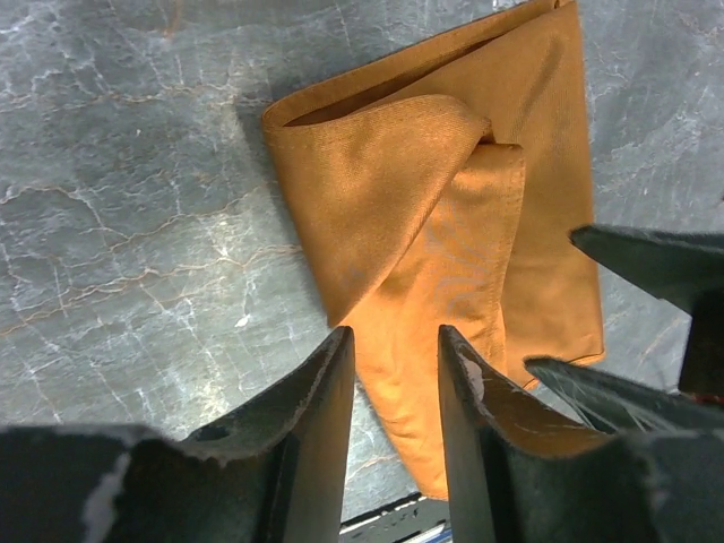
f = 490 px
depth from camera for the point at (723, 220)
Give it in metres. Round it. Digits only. 0.39
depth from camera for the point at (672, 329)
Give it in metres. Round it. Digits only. 0.45
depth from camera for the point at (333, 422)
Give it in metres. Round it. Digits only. 0.09
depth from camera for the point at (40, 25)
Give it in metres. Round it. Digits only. 0.13
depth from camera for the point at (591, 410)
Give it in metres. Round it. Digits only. 0.18
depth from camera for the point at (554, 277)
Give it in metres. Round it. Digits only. 0.28
